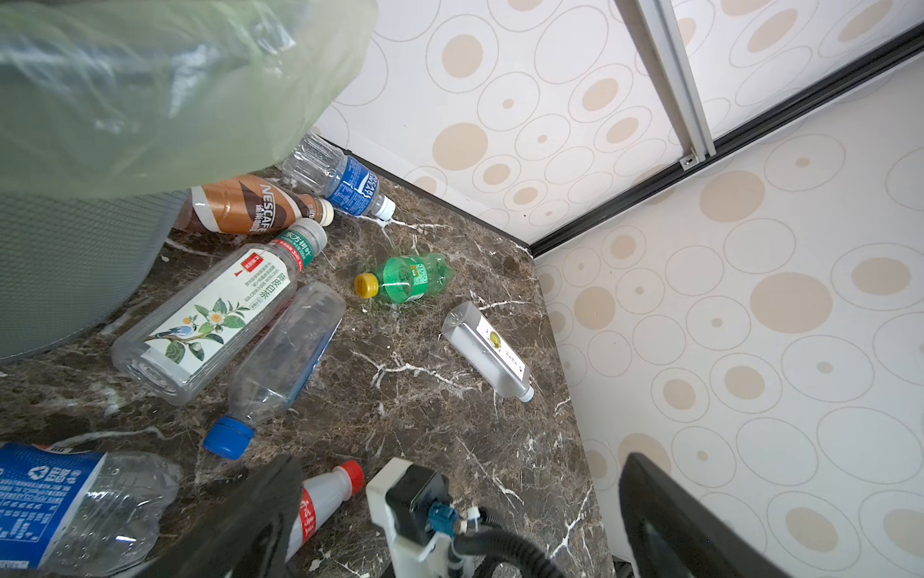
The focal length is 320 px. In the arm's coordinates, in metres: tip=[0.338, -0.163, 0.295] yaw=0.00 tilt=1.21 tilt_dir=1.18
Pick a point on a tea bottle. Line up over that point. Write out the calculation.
Tea bottle: at (210, 316)
Spot straight below the gripper: (201, 503)
Offset right in the picture ≈ -0.050 m (measured parallel to the ground, though from here the point appears right of the landing spot)
Offset up in the picture ≈ 0.115 m
Picture right, in the arm's axes = (cos(yaw), sin(yaw)) = (cos(0.00), sin(0.00)) = (1.000, 0.000)
Picture up, in the arm's axes = (-sin(yaw), cos(yaw)) = (0.000, 1.000)
Move = offset right · picture right + offset up · picture up = -0.050 · (1.000, 0.000) + 0.115 · (0.000, 1.000) = (-0.050, 0.115) m
New position = tip + move = (0.338, -0.163) + (-0.050, 0.115) = (0.288, -0.048) m
Distance to move = √((-0.050)² + 0.115²) = 0.125 m
Lined up already (within 0.02 m)? 0.125 ≥ 0.02, so no
